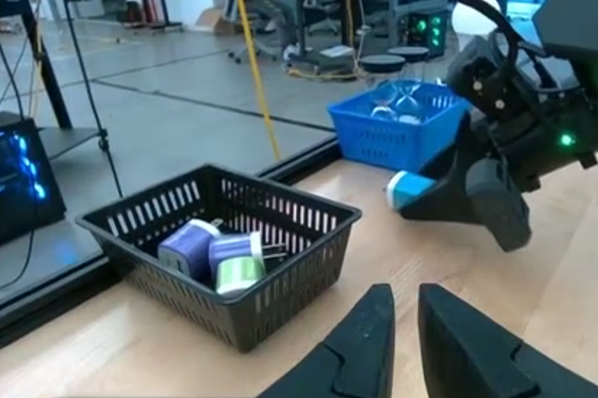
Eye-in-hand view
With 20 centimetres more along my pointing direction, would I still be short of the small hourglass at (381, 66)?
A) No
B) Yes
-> B
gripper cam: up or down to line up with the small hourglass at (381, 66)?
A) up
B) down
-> A
